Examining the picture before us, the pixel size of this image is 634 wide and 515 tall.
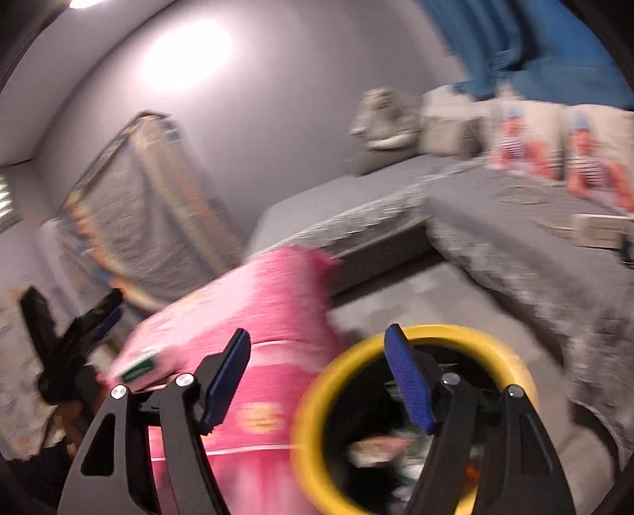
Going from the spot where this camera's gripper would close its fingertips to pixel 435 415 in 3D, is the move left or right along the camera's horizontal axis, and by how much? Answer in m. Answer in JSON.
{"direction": "right", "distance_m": 0.038}

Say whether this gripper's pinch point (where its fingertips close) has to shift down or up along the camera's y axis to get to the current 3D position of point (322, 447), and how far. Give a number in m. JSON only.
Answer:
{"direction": "down", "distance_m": 0.186}

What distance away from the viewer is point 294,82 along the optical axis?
1.545m

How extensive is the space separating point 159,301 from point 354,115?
7.311 ft

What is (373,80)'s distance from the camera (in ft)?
5.165

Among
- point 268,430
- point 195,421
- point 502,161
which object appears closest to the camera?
point 195,421

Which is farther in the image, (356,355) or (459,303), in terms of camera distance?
(459,303)

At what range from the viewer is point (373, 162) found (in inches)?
64.76

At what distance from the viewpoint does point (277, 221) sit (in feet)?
5.062

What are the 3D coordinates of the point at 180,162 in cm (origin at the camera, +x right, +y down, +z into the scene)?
(-94.7, -74.3, 137.3)

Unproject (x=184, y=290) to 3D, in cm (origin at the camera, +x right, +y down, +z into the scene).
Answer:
(-101.8, 16.4, 166.4)

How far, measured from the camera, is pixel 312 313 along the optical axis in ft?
1.720

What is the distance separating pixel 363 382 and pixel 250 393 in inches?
6.39

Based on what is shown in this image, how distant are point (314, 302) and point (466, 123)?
140.6 centimetres

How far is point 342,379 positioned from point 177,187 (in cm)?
158.2

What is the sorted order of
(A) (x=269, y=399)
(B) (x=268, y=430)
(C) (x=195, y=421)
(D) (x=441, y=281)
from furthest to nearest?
(D) (x=441, y=281)
(A) (x=269, y=399)
(B) (x=268, y=430)
(C) (x=195, y=421)

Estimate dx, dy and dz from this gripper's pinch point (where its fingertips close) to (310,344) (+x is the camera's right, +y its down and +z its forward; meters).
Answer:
(-0.014, 0.099, 0.295)

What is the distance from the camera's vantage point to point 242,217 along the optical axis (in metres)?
2.047

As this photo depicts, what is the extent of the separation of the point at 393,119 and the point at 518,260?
5.007ft

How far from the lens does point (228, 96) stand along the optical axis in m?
1.530

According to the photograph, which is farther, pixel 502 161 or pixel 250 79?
pixel 250 79

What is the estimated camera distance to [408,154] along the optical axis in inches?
62.57

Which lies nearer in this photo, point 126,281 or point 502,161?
point 502,161

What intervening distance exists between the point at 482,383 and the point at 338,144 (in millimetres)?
1992

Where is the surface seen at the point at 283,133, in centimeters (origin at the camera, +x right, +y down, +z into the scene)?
(-27.2, -110.5, 174.7)

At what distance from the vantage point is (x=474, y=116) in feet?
3.328

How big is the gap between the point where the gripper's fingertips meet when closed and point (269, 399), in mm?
224
